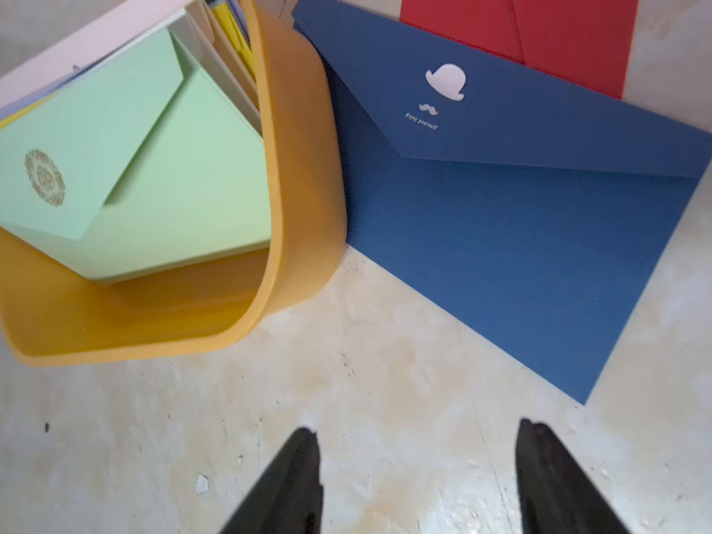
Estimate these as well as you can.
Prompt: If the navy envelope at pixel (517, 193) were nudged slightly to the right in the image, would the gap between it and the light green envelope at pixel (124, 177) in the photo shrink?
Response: no

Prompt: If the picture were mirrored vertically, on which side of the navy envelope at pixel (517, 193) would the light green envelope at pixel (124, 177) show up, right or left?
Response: left

